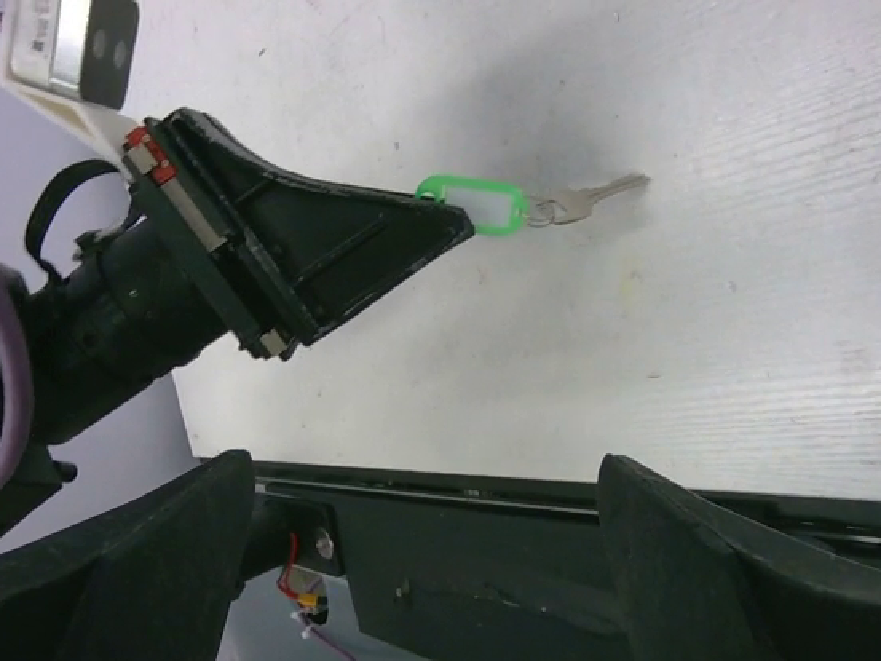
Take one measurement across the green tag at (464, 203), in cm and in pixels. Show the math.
Real size ≈ 4.7 cm
Opposite edges: (415, 195), (525, 213)
Size in the image = √((525 - 415)² + (213 - 195)²) = 111 px
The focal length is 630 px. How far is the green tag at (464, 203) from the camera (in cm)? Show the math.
Distance = focal length × real size / size in the image = 630 × 4.7 / 111 = 26.7 cm
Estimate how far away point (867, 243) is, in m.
0.225
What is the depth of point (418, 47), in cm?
36.7
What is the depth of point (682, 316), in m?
0.284
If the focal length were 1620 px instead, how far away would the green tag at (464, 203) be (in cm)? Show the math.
Distance = focal length × real size / size in the image = 1620 × 4.7 / 111 = 68.6 cm
